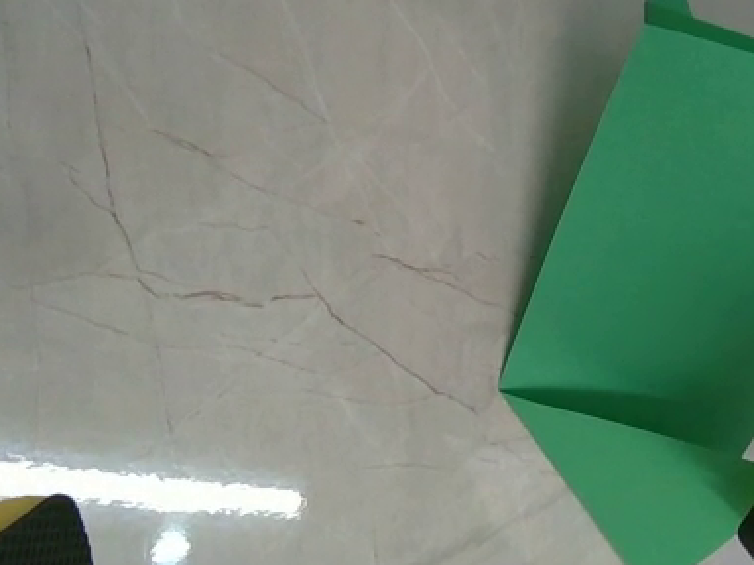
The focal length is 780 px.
**Question:** Operator question: is the bright-green paper at 745,170 to the gripper's left in this view?
**Answer:** no

